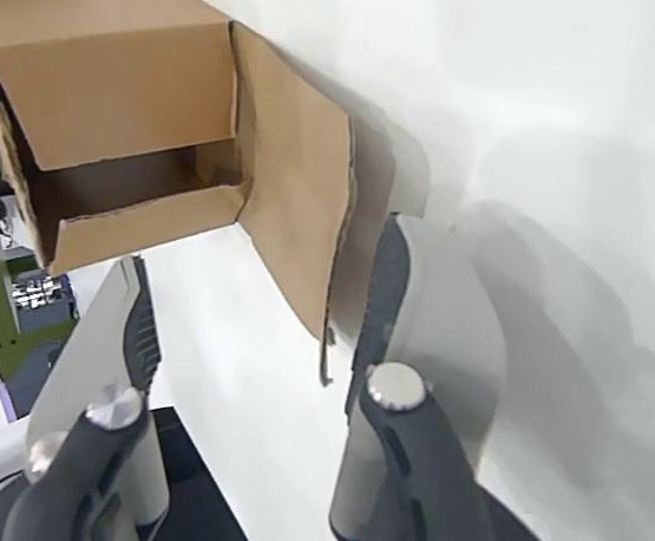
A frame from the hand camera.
(1) Give the 3D distance separating the carton near 110,65 and point 368,269.
Solution: 9.6 cm
(2) Out of point 574,271 and point 368,269, which is closer in?
Solution: point 574,271
(3) Compute the depth of the carton near 110,65 in camera coordinates.
Solution: 15.8 cm
(4) What's the z-distance of point 419,57 from the camera?
Solution: 11.2 cm
(5) which is deeper point 203,354 or point 177,4
Solution: point 203,354
(6) how far between point 177,4 and point 241,412
Solution: 21.4 cm
(7) How far from the camera would you say point 241,412 is?
Solution: 31.4 cm
(8) camera to point 17,122 distance pls
Solution: 15.4 cm
